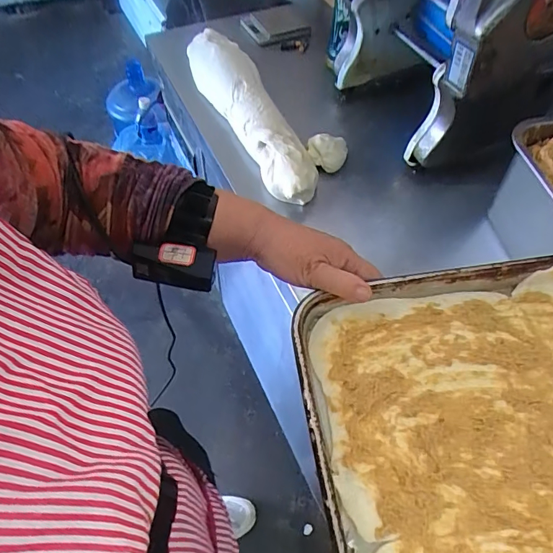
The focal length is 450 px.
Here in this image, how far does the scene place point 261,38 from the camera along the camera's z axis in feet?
2.972

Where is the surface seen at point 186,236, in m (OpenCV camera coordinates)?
(-0.076, -0.034, 0.385)

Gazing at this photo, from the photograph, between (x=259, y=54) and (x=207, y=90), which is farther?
(x=259, y=54)

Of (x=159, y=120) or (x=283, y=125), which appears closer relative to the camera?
(x=283, y=125)

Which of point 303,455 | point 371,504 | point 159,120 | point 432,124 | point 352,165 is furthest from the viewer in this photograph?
point 159,120

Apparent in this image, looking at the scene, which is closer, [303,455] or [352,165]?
[352,165]

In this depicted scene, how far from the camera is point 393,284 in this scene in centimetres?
38.9

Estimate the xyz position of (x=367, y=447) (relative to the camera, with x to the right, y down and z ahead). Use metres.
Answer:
(0.067, 0.125, 0.332)

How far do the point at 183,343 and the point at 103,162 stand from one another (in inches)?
41.28

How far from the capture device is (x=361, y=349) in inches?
14.65

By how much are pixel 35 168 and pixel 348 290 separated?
0.259 m

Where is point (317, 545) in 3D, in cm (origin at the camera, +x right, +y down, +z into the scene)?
(10.2, 67.9, 114.6)

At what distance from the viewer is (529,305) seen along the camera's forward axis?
0.398 m

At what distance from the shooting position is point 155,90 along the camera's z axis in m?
1.403

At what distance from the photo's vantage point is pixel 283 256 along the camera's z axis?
14.87 inches

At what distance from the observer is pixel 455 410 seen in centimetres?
34.5

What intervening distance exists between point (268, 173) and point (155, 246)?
1.178 feet

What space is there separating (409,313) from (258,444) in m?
1.021

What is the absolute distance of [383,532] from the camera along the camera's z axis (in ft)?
0.983

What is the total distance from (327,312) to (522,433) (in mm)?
172

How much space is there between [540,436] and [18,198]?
16.25 inches

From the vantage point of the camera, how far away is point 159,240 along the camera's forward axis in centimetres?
38.3

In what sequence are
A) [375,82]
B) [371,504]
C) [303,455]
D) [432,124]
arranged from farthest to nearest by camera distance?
[303,455] > [375,82] > [432,124] > [371,504]
